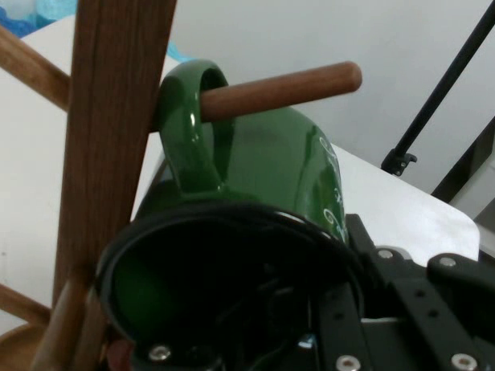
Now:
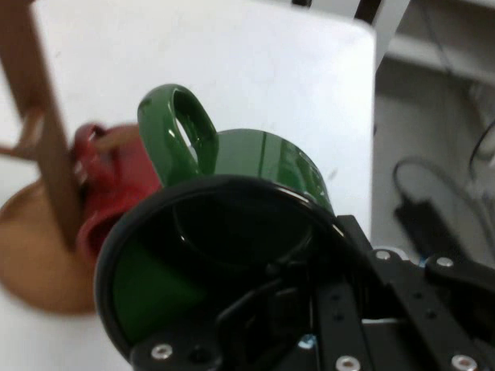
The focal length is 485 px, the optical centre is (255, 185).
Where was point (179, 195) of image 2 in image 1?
moved
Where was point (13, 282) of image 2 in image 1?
out of view
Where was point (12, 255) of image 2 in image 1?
out of view
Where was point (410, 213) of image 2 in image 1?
out of view
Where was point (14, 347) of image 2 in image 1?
out of view
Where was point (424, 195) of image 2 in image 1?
out of view
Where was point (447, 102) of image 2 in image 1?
out of view
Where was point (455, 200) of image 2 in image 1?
out of view
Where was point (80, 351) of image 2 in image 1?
out of view
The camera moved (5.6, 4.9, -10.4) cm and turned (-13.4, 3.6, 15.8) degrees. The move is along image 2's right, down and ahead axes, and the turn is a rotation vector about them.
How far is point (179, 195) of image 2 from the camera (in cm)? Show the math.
Same point in image 1: it moved, so can't triangulate
Estimated depth ≈ 13.7 cm
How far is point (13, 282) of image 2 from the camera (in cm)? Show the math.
Same point in image 1: out of view, so can't triangulate
Estimated depth ≈ 36.8 cm
